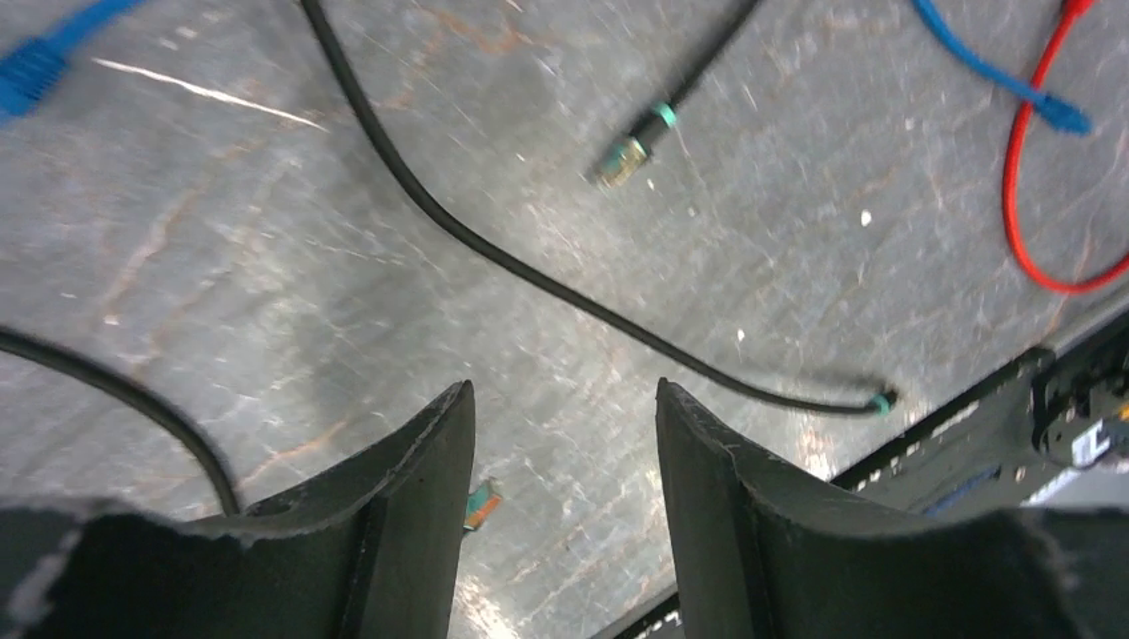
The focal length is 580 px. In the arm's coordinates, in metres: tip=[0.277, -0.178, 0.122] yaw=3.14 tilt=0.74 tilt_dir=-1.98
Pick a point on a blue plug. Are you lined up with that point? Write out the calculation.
Blue plug: at (33, 65)
Spot straight below the gripper: (481, 312)
Offset right in the picture ~ -0.138 m
Offset up in the picture ~ 0.090 m
Picture right, in the arm's axes = (cos(yaw), sin(yaw)) = (cos(3.14), sin(3.14)) = (-1.000, 0.002)
Picture up, in the arm's axes = (-sin(yaw), cos(yaw)) = (-0.002, -1.000)
Move = offset right * picture right + offset up * picture up = -0.138 * (-1.000, 0.002) + 0.090 * (-0.002, -1.000) = (0.138, -0.090) m
Goal = tip + move = (0.277, -0.178) + (0.138, -0.090) = (0.415, -0.268) m
Distance to move = sqrt(0.138**2 + (-0.090)**2) = 0.165 m
Lined up (within 0.02 m)? 0.165 >= 0.02, so no
